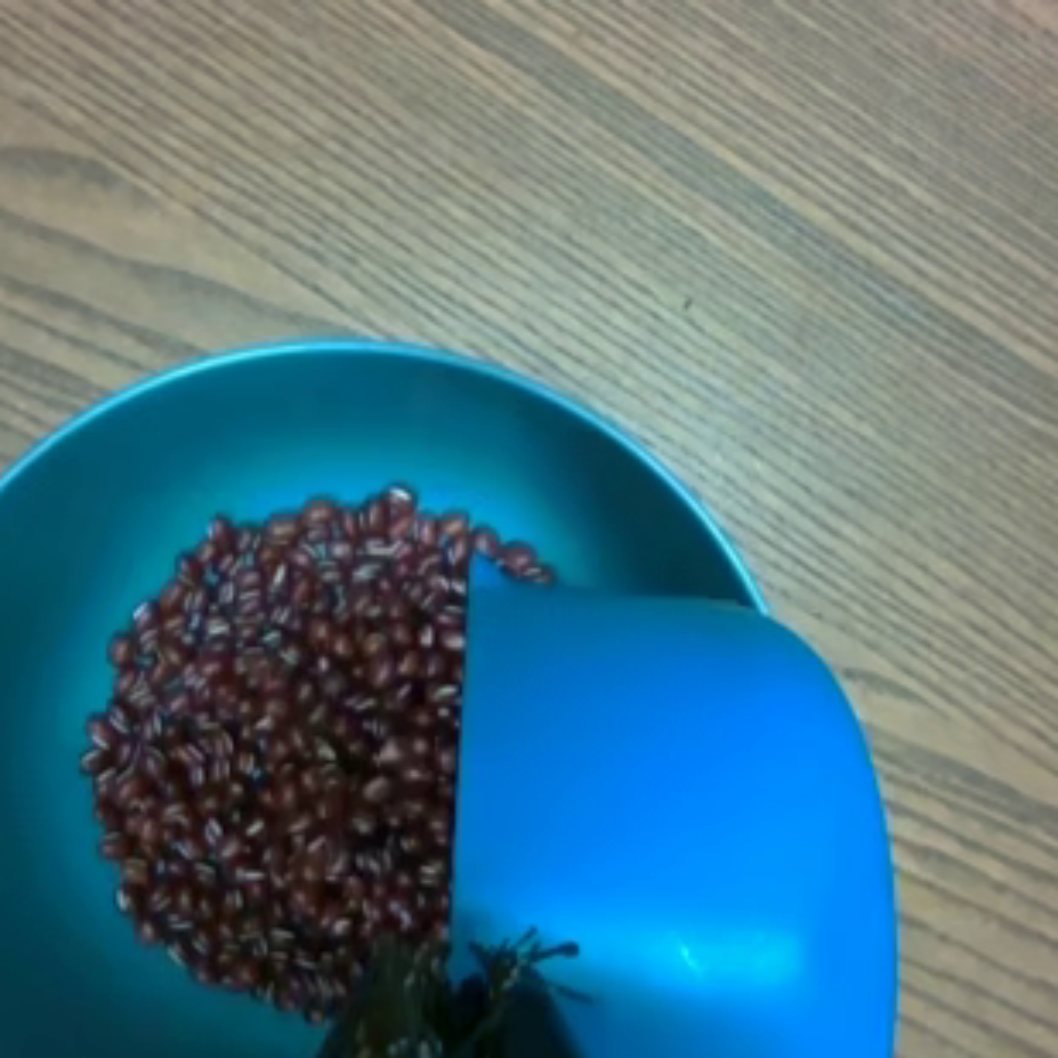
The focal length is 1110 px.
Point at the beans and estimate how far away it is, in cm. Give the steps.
Pixel: (265, 789)
Edges: (219, 985), (360, 506)
Size in pixels = √((360 − 219)² + (985 − 506)²) = 499 px
Real size ≈ 11.3 cm
Depth = focal length × real size ÷ size in pixels = 1110 × 11.3 ÷ 499 = 25.1 cm
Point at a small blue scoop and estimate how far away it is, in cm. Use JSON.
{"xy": [696, 854], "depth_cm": 11.0}
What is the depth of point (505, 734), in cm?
11.6
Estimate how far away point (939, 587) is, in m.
0.308
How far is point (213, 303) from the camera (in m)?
0.289
